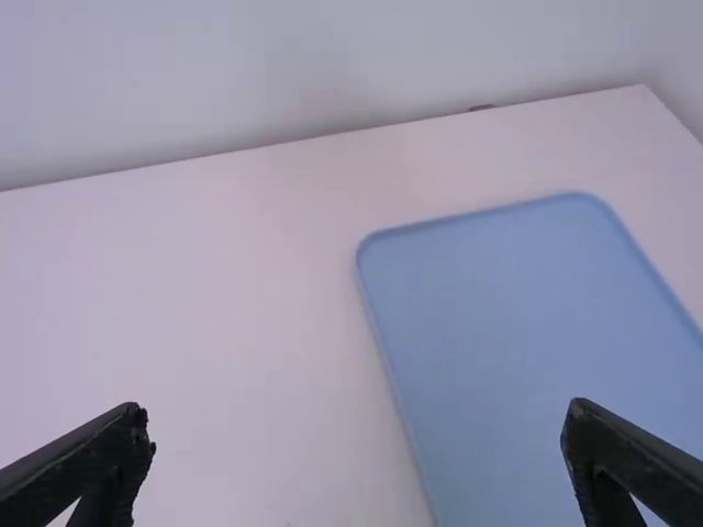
1. How far are you from the blue tray at x=517, y=329? Measure from the fingertips. In mm, please.
306 mm
